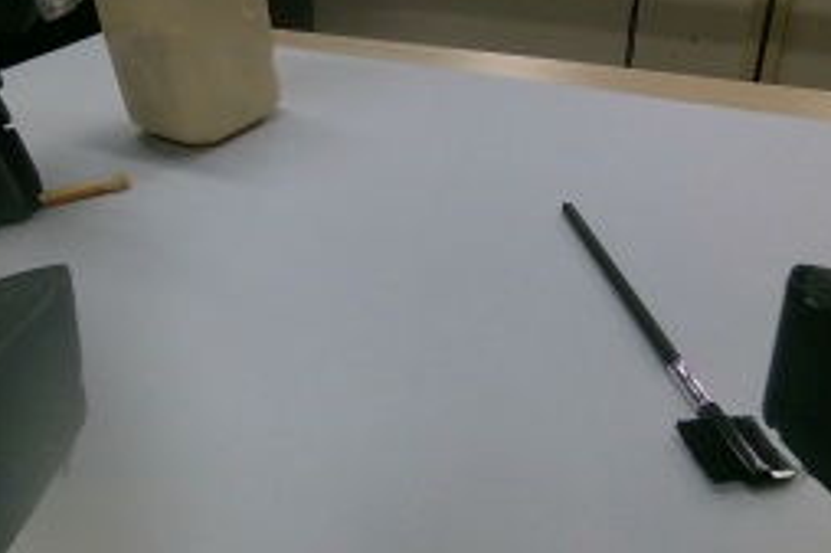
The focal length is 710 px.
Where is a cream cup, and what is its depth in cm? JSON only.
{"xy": [188, 37], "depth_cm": 40.2}
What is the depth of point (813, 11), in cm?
127.5
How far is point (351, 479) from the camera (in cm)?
21.8
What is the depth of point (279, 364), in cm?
26.6
